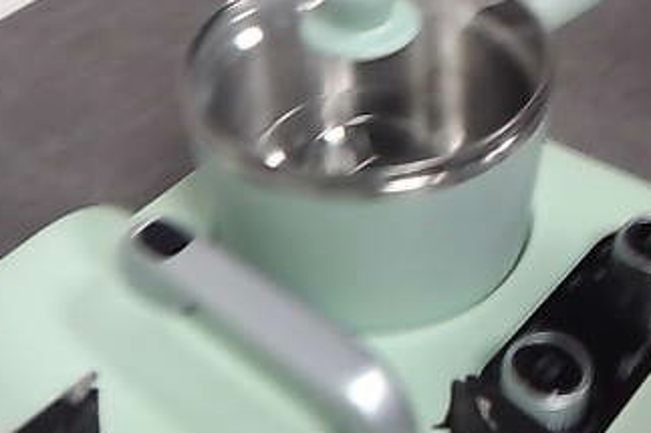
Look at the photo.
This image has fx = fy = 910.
Right now, the mint-green knob is 26.5 cm from the gripper tips.
The axial distance from the jaws to the lid at x=377, y=103 is 33.1 cm.
To grasp the lid at x=377, y=103, the jaws have to slide right.
